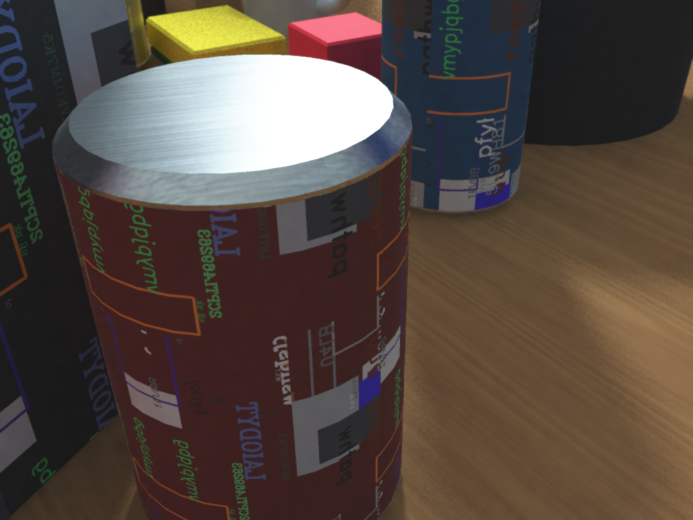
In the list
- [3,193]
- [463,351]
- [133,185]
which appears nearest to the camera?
[133,185]

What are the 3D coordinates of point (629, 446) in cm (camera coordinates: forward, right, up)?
(21.7, 8.4, -5.5)

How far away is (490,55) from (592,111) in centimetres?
11.9

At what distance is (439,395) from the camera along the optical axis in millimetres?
236

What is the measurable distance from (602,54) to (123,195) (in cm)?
30.8

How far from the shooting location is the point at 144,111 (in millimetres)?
150

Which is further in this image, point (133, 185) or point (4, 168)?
point (4, 168)

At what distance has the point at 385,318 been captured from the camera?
6.20 inches

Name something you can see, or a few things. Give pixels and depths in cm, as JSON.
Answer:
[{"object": "can", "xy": [248, 281], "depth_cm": 13.3}]

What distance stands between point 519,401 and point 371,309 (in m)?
0.102

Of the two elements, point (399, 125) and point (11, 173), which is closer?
point (399, 125)

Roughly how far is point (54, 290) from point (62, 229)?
17 mm

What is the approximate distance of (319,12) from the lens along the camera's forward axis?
58.3cm

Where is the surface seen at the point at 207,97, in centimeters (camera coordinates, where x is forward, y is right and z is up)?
(15.6, -2.9, 3.4)

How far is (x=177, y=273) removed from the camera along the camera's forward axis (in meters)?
0.132

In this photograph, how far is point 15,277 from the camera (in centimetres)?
18.1

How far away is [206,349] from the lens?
0.141 m

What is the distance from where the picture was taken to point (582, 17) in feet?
1.175
